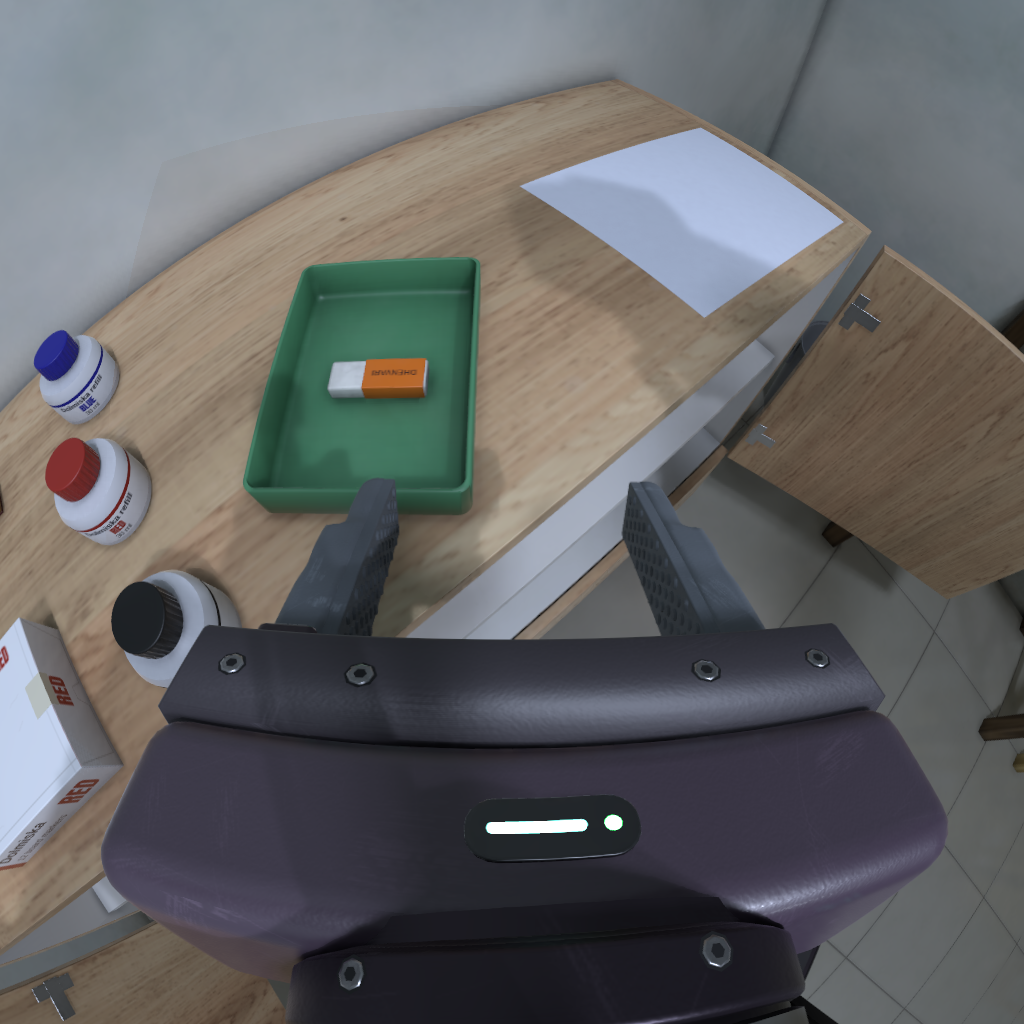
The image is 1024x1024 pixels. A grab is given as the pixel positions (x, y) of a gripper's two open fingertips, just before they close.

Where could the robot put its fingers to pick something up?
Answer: [[57, 529], [139, 442]]

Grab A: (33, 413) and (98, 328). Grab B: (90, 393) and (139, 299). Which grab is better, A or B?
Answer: A

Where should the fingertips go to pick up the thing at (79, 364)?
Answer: [[40, 418], [108, 331]]

